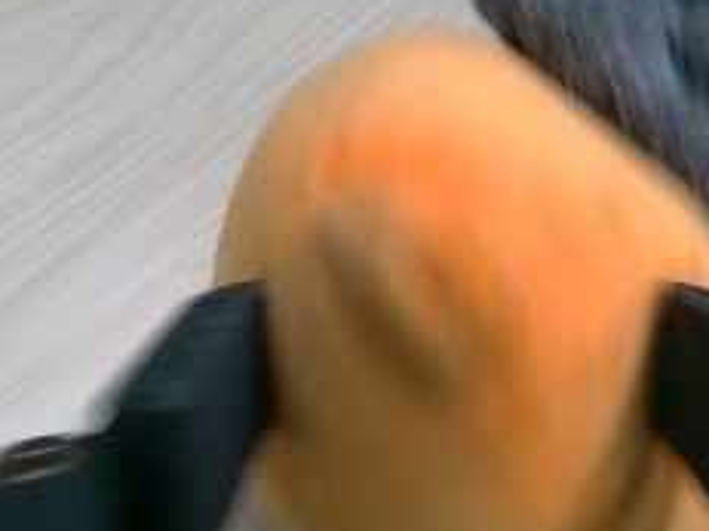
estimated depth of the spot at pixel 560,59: 5 inches
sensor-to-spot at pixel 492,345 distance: 3 inches
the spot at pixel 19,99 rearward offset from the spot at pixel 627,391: 7 inches
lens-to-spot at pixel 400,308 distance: 3 inches
